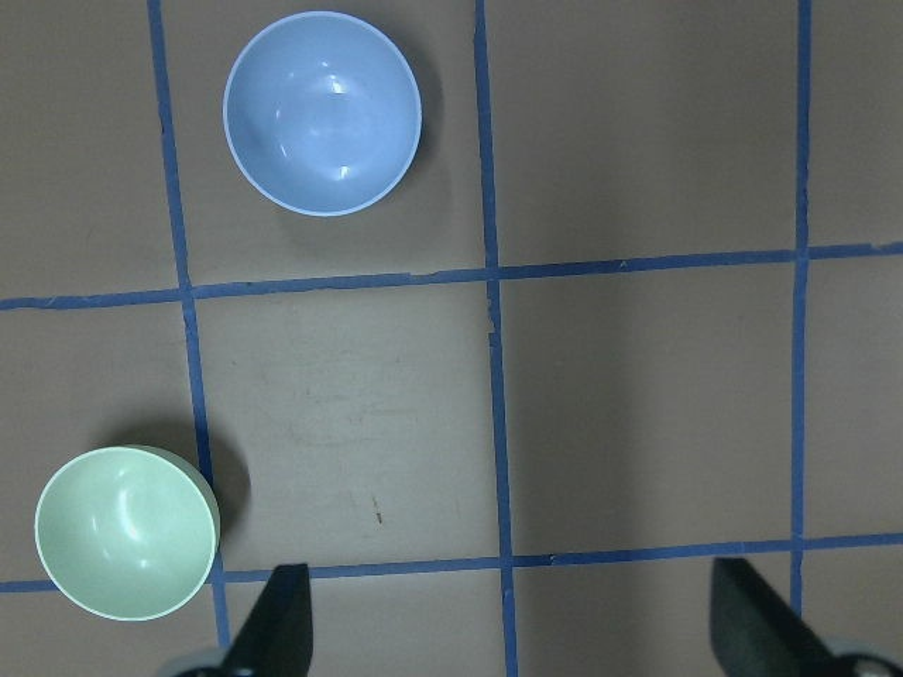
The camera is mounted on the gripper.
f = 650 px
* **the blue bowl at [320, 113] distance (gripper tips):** 41.3 cm
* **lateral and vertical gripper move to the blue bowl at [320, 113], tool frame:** left 11.5 cm, then up 18.8 cm
